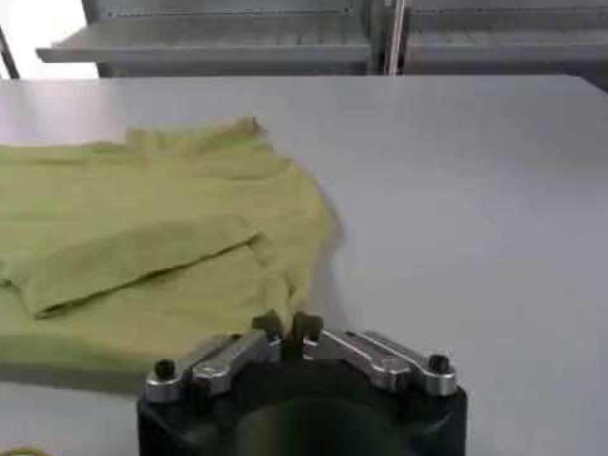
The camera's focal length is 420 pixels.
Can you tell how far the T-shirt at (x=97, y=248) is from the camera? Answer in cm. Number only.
28.7
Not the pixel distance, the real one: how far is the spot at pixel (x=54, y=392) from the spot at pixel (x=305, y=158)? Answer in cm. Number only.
30.5
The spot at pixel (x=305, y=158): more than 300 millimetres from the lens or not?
Yes.
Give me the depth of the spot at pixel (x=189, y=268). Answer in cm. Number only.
29.7
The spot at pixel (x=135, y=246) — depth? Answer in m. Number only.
0.298
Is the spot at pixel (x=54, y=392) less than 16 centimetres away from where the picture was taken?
No.
